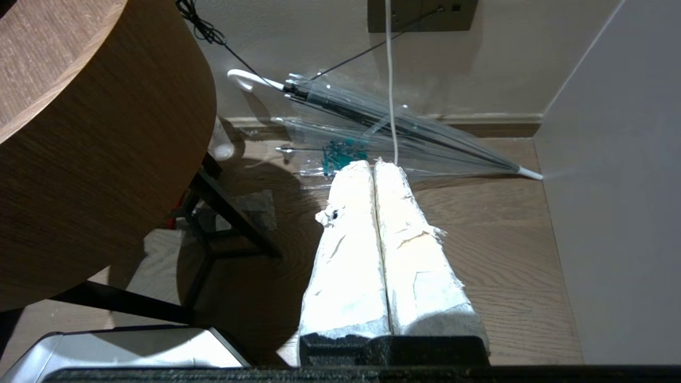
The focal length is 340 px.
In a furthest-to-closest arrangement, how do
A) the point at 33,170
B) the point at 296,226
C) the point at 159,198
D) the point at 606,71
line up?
the point at 296,226, the point at 606,71, the point at 159,198, the point at 33,170

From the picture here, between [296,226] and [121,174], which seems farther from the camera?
[296,226]

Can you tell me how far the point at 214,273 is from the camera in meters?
0.732

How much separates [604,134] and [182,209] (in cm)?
82.5

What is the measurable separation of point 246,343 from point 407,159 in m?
0.500

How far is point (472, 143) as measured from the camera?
0.748 metres

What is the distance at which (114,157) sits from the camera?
263 millimetres

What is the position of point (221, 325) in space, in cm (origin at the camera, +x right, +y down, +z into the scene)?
(-23.7, 25.8, 68.2)

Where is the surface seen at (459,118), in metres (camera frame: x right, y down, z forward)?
(0.273, -0.176, 0.791)

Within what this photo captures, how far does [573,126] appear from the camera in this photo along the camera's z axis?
0.631m

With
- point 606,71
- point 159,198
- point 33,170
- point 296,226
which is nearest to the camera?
point 33,170

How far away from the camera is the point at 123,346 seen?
1.478 ft

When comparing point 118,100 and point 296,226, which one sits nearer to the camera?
point 118,100

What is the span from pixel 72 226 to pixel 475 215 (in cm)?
68.6

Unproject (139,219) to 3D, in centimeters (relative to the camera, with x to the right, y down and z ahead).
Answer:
(-18.4, 2.2, 31.3)

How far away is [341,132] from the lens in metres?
0.742

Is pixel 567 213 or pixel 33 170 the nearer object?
pixel 33 170

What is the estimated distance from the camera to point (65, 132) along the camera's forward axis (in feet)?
0.731

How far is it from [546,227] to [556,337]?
0.212 metres

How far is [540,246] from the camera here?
2.278 feet

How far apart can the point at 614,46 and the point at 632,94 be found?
95 millimetres

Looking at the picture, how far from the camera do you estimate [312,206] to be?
2.578 feet

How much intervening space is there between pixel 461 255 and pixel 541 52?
407 millimetres
